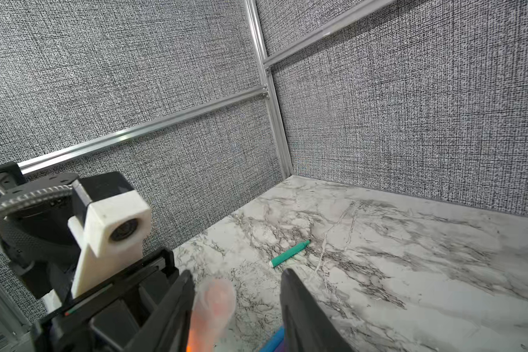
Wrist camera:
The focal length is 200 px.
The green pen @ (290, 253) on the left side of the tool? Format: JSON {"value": false}
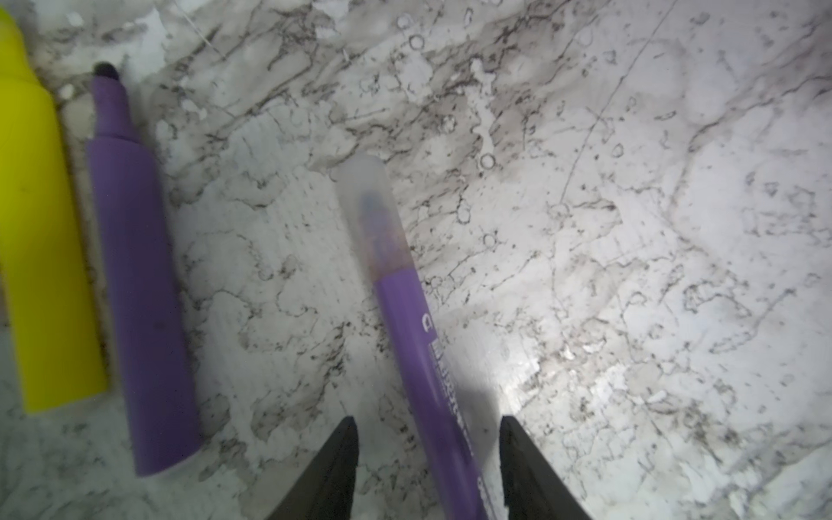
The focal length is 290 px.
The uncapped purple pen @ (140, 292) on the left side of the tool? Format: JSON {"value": true}
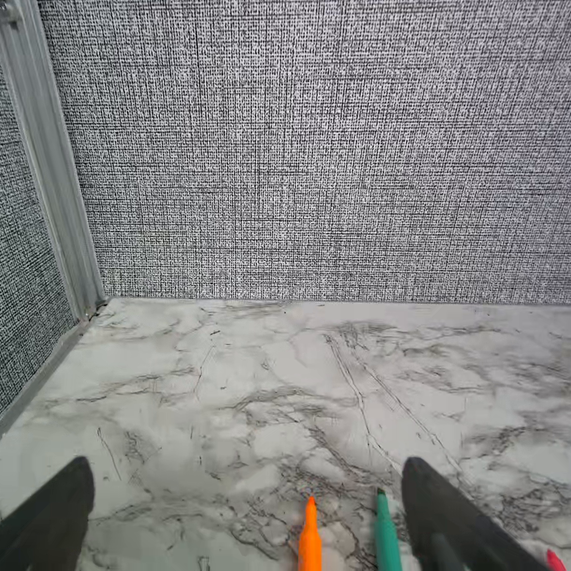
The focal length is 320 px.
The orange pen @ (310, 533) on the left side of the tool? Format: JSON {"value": false}
